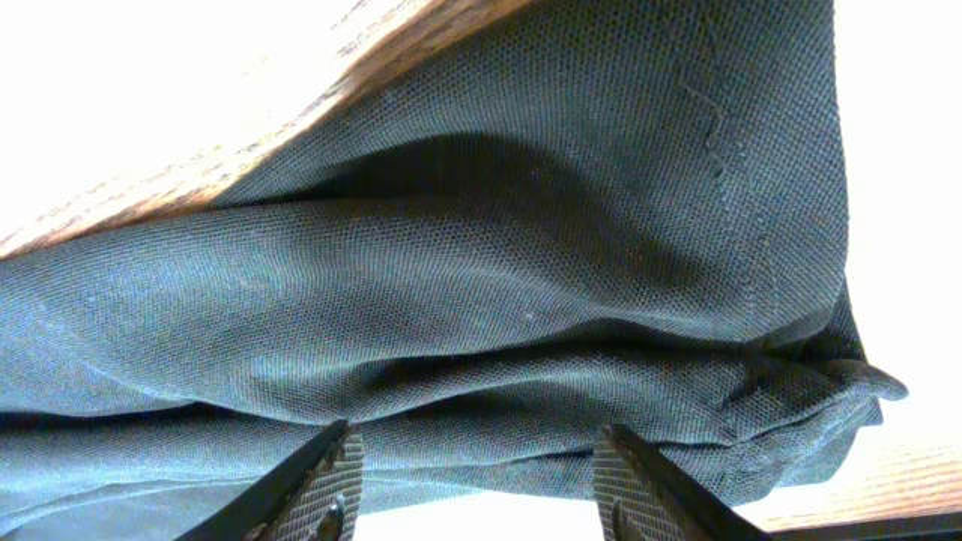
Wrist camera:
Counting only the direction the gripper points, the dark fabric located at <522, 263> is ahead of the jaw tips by 1.7 cm.
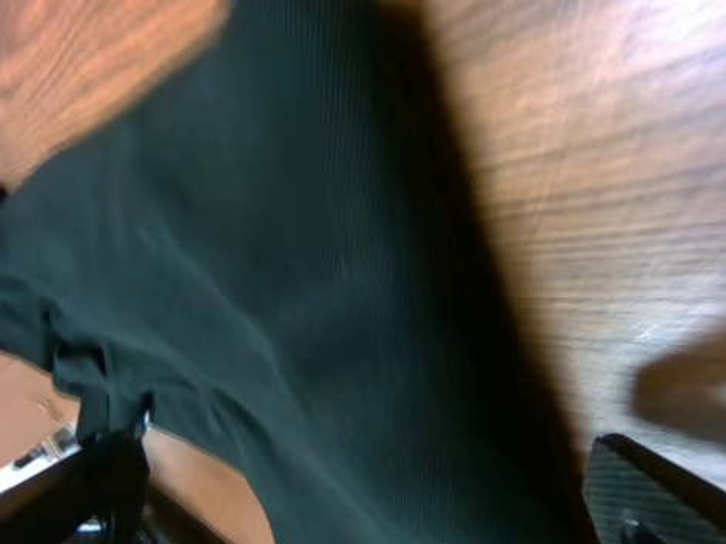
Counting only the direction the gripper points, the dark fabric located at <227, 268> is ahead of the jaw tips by 5.6 cm.
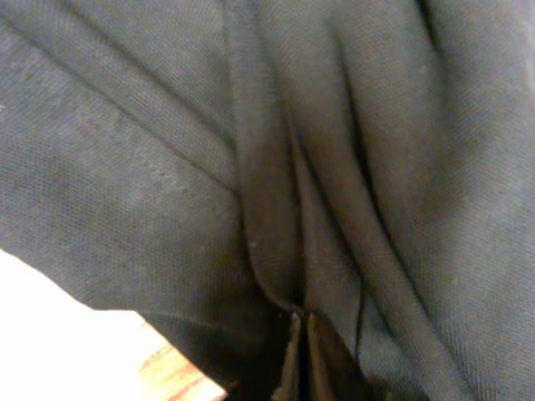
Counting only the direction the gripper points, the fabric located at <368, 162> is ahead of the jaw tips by 1.9 cm.
